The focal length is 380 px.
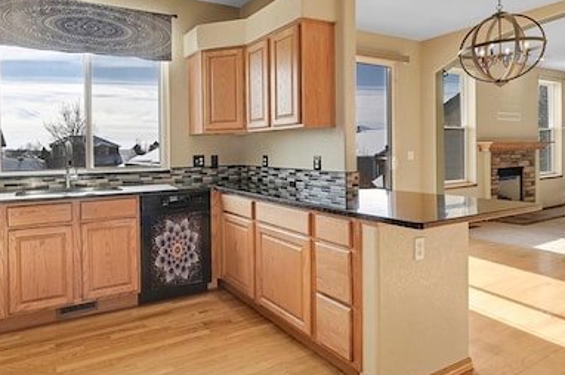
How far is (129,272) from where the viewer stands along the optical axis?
2.97m

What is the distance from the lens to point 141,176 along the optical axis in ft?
11.3

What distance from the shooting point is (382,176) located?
5528mm

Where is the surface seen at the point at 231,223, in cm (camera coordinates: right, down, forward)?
(-47, 30, 328)

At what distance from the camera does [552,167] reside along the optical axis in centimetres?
888

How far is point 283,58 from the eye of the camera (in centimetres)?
291

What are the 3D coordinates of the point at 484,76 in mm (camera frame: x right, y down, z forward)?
(1660, -971, 3482)

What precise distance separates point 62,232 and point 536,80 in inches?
331

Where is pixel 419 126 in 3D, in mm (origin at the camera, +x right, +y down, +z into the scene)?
(1834, -893, 5640)

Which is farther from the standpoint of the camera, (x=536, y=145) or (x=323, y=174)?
(x=536, y=145)

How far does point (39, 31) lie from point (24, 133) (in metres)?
0.87

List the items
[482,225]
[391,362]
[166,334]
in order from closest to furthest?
[391,362]
[166,334]
[482,225]

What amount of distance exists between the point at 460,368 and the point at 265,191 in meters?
1.80

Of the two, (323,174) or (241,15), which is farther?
(241,15)

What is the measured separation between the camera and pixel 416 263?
226 cm

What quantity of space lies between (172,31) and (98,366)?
2894 mm

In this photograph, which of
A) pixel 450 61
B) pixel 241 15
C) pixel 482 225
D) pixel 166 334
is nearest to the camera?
pixel 166 334

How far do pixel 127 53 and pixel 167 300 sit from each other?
7.35ft

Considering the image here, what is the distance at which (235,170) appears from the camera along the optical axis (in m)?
4.04

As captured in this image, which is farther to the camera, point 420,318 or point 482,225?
point 482,225

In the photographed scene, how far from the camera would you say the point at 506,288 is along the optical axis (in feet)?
12.9

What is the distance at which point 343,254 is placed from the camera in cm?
227

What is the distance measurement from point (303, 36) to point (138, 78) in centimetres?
170
